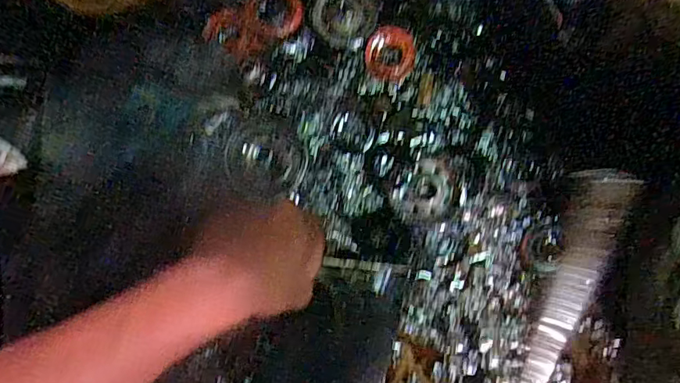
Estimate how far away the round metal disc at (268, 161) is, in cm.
48.1
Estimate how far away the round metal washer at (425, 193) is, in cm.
49.1
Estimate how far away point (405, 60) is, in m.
0.488
